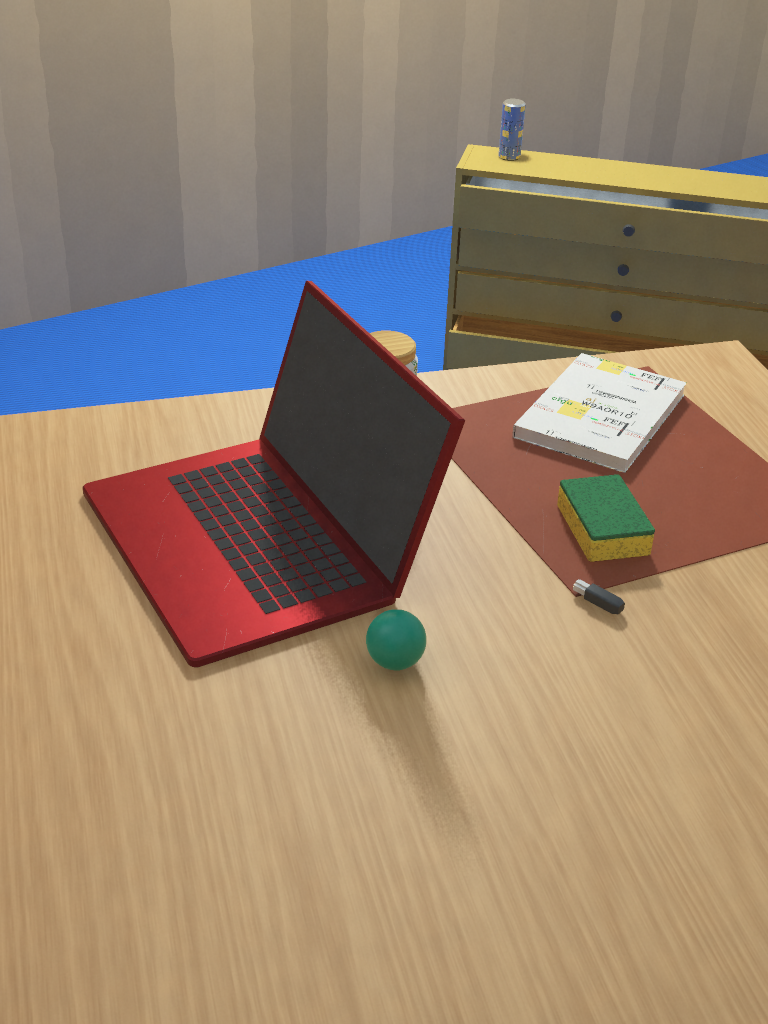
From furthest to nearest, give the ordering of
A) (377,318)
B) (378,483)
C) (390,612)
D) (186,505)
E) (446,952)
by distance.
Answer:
(377,318) > (186,505) > (378,483) > (390,612) > (446,952)

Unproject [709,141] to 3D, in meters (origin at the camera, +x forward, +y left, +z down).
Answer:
(4.798, -1.185, -1.349)

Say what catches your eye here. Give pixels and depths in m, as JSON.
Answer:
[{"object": "sponge", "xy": [605, 518], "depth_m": 1.389}, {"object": "laptop", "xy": [290, 498], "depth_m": 1.441}]

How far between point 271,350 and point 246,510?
7.357 ft

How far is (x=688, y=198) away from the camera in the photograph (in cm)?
299.9

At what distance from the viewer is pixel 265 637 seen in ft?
4.116

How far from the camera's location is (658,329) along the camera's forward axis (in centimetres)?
318.3

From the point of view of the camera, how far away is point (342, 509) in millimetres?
1389

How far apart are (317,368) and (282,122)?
8.445 feet

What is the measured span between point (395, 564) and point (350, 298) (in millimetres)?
2671

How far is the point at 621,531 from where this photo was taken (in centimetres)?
137.1

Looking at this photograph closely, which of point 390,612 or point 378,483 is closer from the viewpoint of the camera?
point 390,612

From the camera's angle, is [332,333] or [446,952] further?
[332,333]

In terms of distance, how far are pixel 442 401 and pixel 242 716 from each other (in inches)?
13.73

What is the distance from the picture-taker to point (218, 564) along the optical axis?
1.343m

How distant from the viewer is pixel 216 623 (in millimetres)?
1268

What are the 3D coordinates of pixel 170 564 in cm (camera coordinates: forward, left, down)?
(134.0, 21.7, 5.3)

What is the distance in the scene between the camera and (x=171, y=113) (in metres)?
3.607
